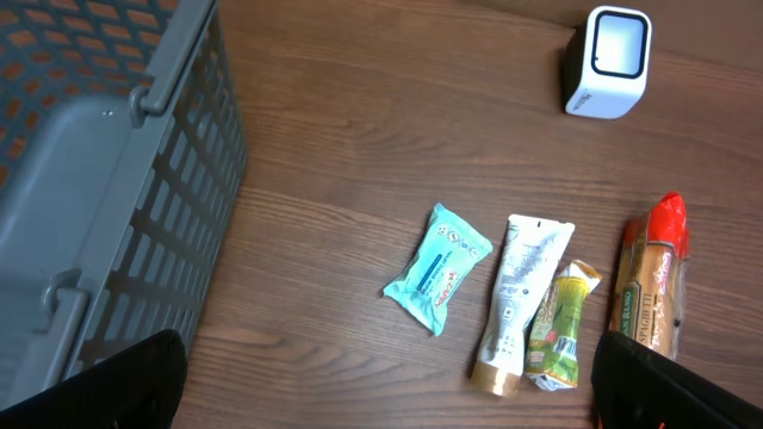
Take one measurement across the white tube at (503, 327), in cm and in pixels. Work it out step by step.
True size ≈ 21.1 cm
Edges: (482, 389), (542, 219)
Apparent size = √((542 − 482)² + (389 − 219)²) = 180 px
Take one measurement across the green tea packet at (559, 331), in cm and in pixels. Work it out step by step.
True size ≈ 14.2 cm
Edges: (547, 390), (575, 261)
Apparent size = √((575 − 547)² + (390 − 261)²) = 132 px
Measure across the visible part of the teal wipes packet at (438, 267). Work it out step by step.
True size ≈ 12.5 cm
Edges: (411, 313), (466, 223)
Apparent size = √((466 − 411)² + (313 − 223)²) = 105 px
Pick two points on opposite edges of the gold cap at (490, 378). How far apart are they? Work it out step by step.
True size ≈ 4.7 cm
Edges: (472, 372), (518, 389)
Apparent size = √((518 − 472)² + (389 − 372)²) = 49 px
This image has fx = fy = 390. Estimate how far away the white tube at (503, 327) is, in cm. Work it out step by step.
Distance = focal length × true size / apparent size = 390 × 21.1 / 180 = 45.7 cm
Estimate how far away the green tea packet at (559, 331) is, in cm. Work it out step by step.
Distance = focal length × true size / apparent size = 390 × 14.2 / 132 = 42.0 cm
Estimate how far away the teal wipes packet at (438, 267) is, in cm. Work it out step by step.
Distance = focal length × true size / apparent size = 390 × 12.5 / 105 = 46.4 cm
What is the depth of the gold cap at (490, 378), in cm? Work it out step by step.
Distance = focal length × true size / apparent size = 390 × 4.7 / 49 = 37.4 cm
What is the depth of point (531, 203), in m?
0.51
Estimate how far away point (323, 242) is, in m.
0.46
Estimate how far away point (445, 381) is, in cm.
42.7
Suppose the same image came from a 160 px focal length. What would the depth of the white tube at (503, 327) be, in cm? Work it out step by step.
Distance = focal length × true size / apparent size = 160 × 21.1 / 180 = 18.8 cm
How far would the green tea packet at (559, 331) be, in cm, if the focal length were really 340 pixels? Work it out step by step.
Distance = focal length × true size / apparent size = 340 × 14.2 / 132 = 36.6 cm
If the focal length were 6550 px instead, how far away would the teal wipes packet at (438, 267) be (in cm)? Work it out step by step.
Distance = focal length × true size / apparent size = 6550 × 12.5 / 105 = 779.8 cm
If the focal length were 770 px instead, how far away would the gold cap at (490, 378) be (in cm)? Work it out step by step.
Distance = focal length × true size / apparent size = 770 × 4.7 / 49 = 73.9 cm
